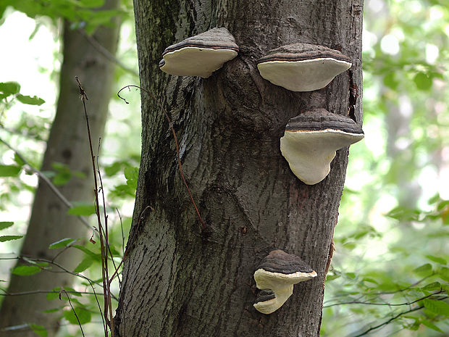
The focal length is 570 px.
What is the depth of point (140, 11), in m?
1.14
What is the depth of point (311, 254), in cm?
94.3
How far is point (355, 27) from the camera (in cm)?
95.4
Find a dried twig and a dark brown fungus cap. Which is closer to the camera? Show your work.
Dried twig: at (176, 144), depth ≈ 97.1 cm
Dark brown fungus cap: at (303, 66), depth ≈ 83.9 cm
Depths: 83.9 < 97.1
Answer: dark brown fungus cap
